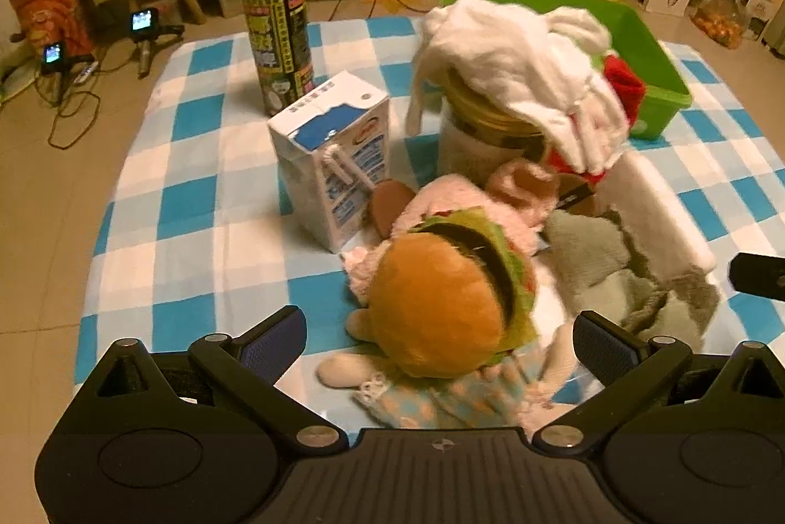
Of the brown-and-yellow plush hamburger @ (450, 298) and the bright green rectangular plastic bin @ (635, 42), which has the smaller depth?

brown-and-yellow plush hamburger

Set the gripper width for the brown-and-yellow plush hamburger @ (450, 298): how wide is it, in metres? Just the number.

0.078

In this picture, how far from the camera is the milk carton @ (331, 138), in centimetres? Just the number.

21.0

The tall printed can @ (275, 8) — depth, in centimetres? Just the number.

26.5

